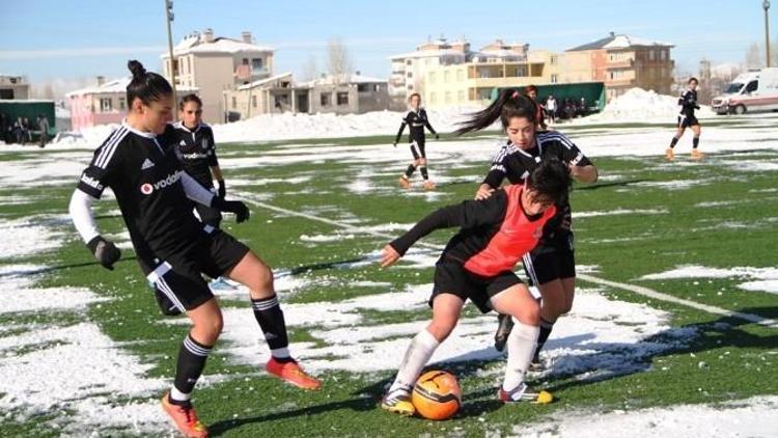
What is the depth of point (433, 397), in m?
5.621
